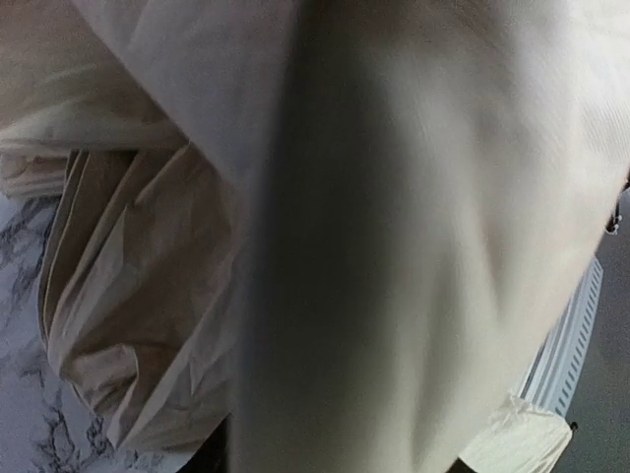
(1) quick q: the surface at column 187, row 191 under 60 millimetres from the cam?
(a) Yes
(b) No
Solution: (b) No
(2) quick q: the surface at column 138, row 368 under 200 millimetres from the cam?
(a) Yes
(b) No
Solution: (a) Yes
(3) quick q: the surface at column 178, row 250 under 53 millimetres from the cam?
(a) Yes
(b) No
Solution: (b) No
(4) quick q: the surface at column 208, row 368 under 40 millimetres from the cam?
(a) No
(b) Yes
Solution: (a) No
